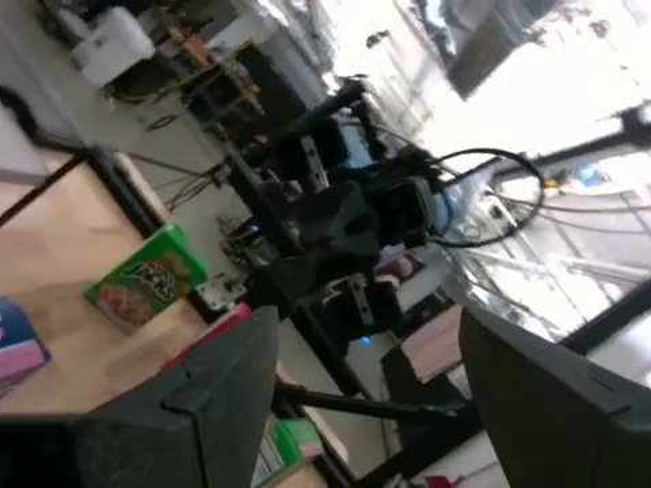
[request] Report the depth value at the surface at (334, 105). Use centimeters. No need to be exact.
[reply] 122 cm
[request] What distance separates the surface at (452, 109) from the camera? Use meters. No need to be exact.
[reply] 4.50 m
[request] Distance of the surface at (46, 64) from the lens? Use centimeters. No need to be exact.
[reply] 323 cm
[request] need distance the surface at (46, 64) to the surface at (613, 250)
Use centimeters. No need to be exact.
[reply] 481 cm
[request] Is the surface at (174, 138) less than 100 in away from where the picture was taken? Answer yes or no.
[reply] No
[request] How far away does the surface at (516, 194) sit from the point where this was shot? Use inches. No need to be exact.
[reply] 180 in
